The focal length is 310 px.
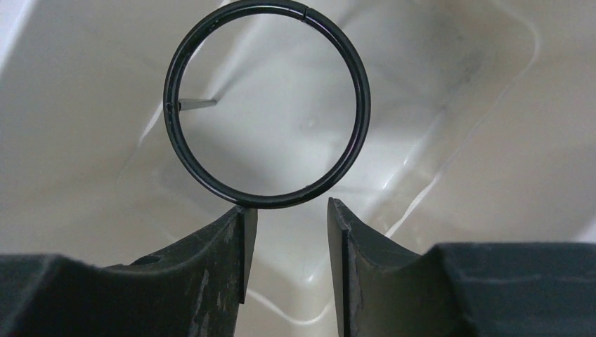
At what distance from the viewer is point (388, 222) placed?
25.4 centimetres

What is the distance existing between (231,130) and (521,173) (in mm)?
195

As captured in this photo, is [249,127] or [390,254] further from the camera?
[249,127]

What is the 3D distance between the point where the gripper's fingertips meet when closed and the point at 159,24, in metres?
0.113

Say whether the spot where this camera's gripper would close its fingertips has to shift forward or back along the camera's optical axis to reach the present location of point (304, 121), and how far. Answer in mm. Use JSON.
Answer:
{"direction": "forward", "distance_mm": 94}

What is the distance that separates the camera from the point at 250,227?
13.1 centimetres

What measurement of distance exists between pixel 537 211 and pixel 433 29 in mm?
157

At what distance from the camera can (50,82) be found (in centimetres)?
12.0

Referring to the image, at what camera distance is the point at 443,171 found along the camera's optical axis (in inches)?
8.47

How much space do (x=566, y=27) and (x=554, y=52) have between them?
14 mm

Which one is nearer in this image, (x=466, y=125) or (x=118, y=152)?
(x=118, y=152)

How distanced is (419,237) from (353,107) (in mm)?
109

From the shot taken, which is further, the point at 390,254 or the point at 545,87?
the point at 545,87

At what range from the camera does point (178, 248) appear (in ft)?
0.282

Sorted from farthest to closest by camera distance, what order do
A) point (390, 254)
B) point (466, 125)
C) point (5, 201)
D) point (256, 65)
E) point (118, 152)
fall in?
point (256, 65)
point (466, 125)
point (118, 152)
point (5, 201)
point (390, 254)

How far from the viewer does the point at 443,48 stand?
22.7 cm

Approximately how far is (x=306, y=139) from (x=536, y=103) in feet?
0.491

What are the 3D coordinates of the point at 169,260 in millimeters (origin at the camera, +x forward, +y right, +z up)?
(74, -33, -23)

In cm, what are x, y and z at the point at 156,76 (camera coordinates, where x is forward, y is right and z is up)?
(17.8, -8.6, 5.3)

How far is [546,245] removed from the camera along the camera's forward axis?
36 mm

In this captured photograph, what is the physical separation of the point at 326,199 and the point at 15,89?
7.79 inches

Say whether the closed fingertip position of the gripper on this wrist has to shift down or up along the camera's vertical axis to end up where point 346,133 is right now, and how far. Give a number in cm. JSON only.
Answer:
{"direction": "up", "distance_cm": 4.6}

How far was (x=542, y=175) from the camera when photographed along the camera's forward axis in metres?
0.133

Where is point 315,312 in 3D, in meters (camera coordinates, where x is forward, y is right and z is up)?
(0.248, 0.010, -0.119)

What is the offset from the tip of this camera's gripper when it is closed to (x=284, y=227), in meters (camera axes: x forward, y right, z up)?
(0.110, -0.011, -0.032)

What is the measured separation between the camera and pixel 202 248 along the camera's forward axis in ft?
0.279

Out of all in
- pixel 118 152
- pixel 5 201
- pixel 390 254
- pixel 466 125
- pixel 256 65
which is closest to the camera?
pixel 390 254
